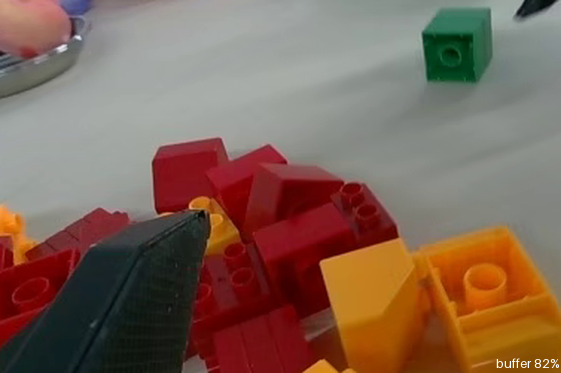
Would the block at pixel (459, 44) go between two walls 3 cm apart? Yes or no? no
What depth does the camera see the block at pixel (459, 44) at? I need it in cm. ~33.4 cm
